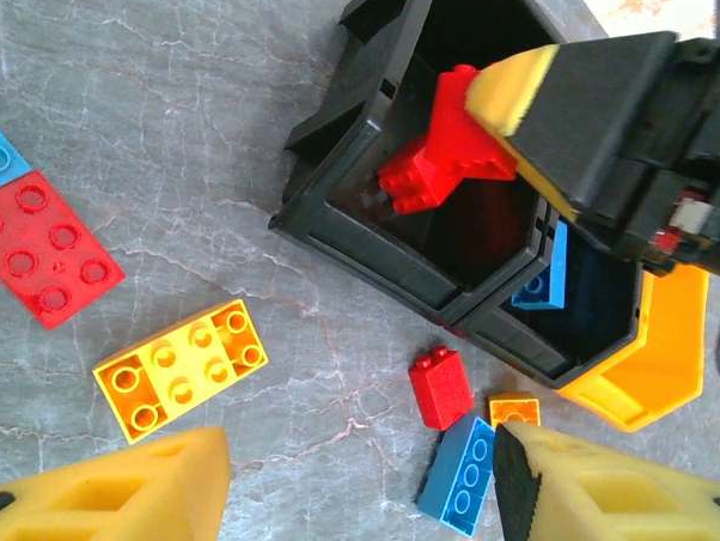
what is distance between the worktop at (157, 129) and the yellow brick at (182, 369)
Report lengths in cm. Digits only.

10.6

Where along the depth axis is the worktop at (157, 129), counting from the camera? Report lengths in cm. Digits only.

20.8

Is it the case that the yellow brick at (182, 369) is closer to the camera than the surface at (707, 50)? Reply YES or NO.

NO

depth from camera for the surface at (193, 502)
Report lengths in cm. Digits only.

7.6

